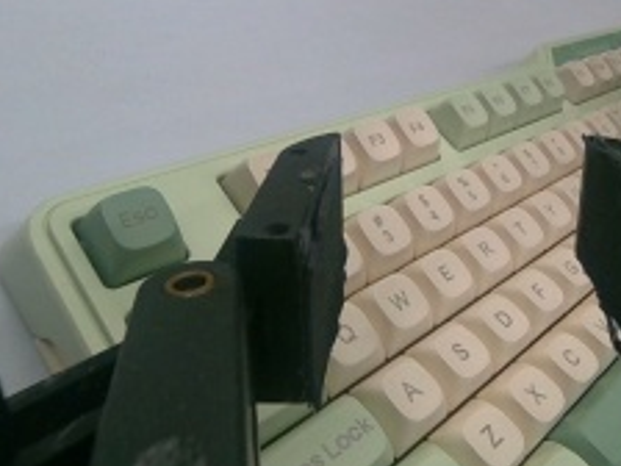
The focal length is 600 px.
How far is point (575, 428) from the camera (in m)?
0.148
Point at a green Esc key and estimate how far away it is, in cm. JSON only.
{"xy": [126, 234], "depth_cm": 13.0}
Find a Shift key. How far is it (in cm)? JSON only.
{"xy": [331, 456], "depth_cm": 12.0}
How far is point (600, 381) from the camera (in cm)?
16.5
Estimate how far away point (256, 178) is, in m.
0.155
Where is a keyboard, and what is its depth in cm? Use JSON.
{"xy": [489, 409], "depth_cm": 14.2}
